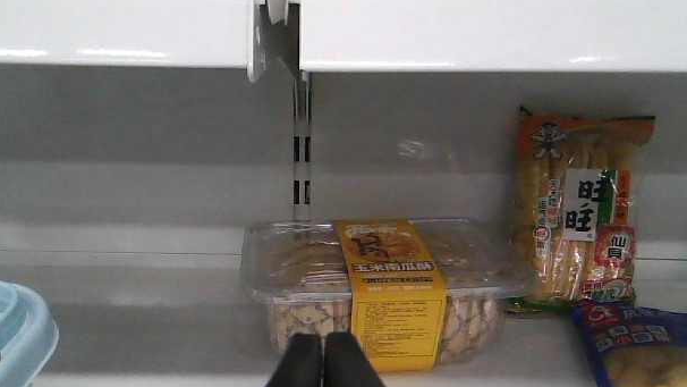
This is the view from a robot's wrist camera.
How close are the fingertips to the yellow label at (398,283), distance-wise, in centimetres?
31.9
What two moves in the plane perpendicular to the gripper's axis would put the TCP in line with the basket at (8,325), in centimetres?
left by 14.7 / down by 6.4
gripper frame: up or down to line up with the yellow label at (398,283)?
down
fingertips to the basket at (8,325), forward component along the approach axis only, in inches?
5.3
